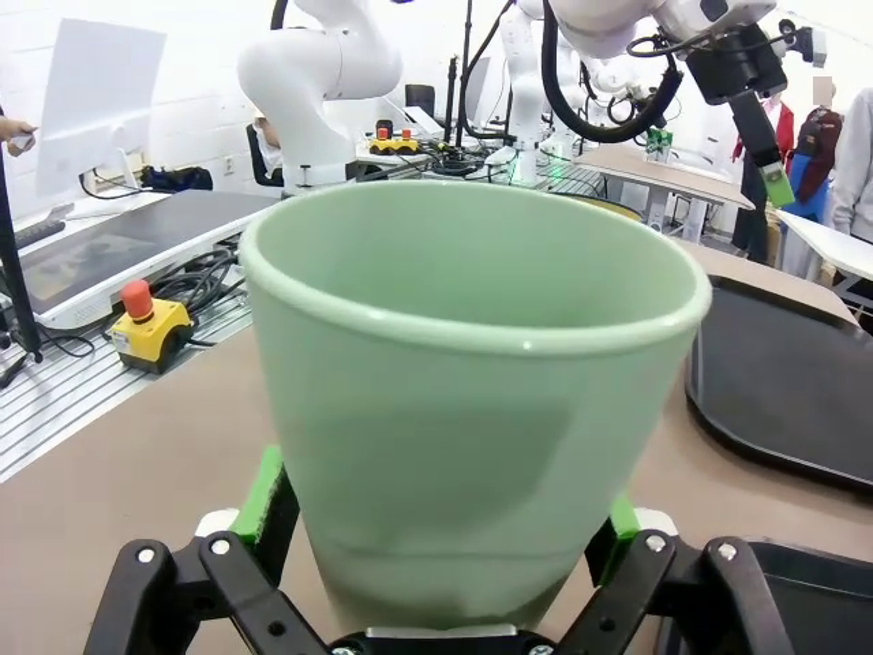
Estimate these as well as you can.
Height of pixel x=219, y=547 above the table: 10.2 cm
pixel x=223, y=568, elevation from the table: 10.5 cm
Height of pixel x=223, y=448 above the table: 0.0 cm
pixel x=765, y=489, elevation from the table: 0.0 cm
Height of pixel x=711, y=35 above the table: 27.9 cm
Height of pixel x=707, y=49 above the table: 26.6 cm
